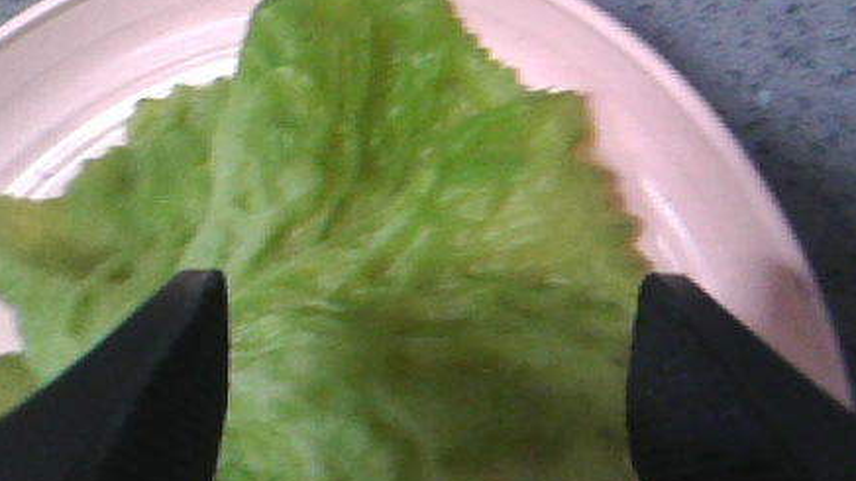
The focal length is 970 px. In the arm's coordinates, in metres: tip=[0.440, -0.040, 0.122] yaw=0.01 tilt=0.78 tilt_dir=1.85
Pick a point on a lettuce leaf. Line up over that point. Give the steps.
Lettuce leaf: pixel (417, 230)
Where the gripper would land: (491, 381)
Offset right in the image ≈ -0.014 m
Offset up in the image ≈ 0.026 m
Image right, in the arm's axes = (cos(yaw), sin(yaw)) = (cos(0.01), sin(0.01)) = (1.000, 0.010)
Image up, in the arm's axes = (-sin(yaw), cos(yaw)) = (-0.010, 1.000)
Move = offset right × image right + offset up × image up = -0.014 × (1.000, 0.010) + 0.026 × (-0.010, 1.000) = (-0.014, 0.026) m
Target = tip + move = (0.440, -0.040) + (-0.014, 0.026) = (0.426, -0.014) m
Length of the move = √((-0.014)² + 0.026²) = 0.030 m
Lined up to begin with (within 0.02 m)? 0.030 ≥ 0.02, so no
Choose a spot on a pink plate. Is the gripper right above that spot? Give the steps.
Pink plate: pixel (40, 97)
Where the gripper would land: (491, 381)
Offset right in the image ≈ -0.094 m
Offset up in the image ≈ 0.059 m
Image right, in the arm's axes = (cos(yaw), sin(yaw)) = (cos(0.01), sin(0.01)) = (1.000, 0.010)
Image up, in the arm's axes = (-sin(yaw), cos(yaw)) = (-0.010, 1.000)
Move = offset right × image right + offset up × image up = -0.094 × (1.000, 0.010) + 0.059 × (-0.010, 1.000) = (-0.095, 0.058) m
Target = tip + move = (0.440, -0.040) + (-0.095, 0.058) = (0.345, 0.018) m
Length of the move = √((-0.095)² + 0.058²) = 0.111 m
Lined up (within 0.02 m)? 0.111 ≥ 0.02, so no
